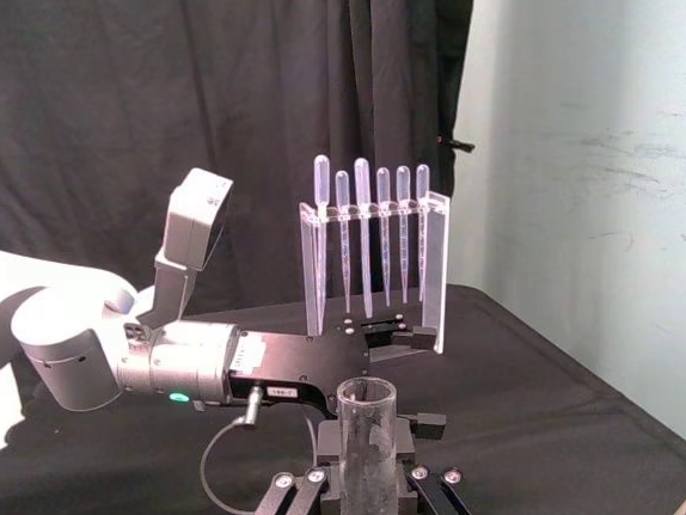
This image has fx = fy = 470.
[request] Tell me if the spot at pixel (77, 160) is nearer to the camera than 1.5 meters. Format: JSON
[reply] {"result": true}
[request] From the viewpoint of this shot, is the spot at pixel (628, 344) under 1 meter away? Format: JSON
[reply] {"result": true}
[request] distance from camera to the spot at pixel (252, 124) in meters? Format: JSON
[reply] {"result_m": 1.110}
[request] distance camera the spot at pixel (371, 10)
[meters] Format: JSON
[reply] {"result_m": 0.827}
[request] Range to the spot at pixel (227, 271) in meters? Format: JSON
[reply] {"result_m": 1.231}
